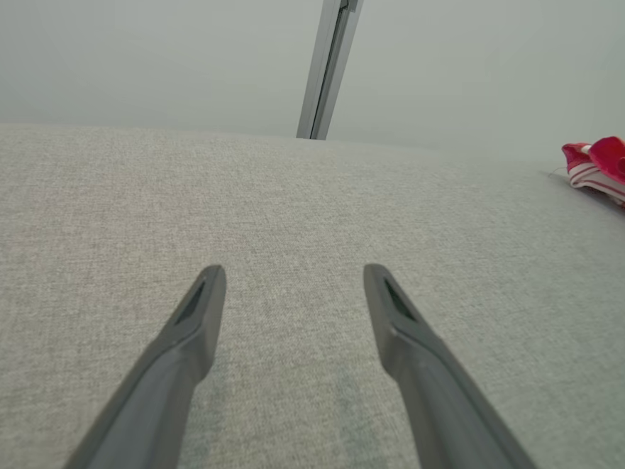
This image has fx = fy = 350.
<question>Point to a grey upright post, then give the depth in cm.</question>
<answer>(330, 57), 58 cm</answer>
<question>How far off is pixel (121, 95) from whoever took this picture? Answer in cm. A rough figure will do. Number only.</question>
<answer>49</answer>
